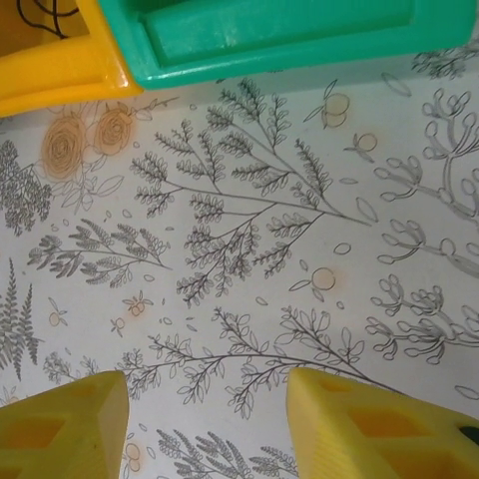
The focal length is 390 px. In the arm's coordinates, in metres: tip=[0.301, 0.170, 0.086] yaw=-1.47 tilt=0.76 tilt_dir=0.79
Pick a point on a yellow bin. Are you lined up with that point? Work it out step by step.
Yellow bin: at (16, 57)
Where the gripper would land if lowered vertically: (301, 346)
Gap right in the image ≈ -0.117 m
Gap up in the image ≈ 0.137 m
Image right, in the arm's axes = (cos(yaw), sin(yaw)) = (cos(-1.47), sin(-1.47)) = (0.101, -0.995)
Image up, in the arm's axes = (-sin(yaw), cos(yaw)) = (0.995, 0.101)
Move = gap right × image right + gap up × image up = -0.117 × (0.101, -0.995) + 0.137 × (0.995, 0.101) = (0.124, 0.130) m
Target = tip + move = (0.301, 0.170) + (0.124, 0.130) = (0.425, 0.300) m
Length of the move = √(0.124² + 0.130²) = 0.180 m
Lined up (within 0.02 m)? 0.180 ≥ 0.02, so no
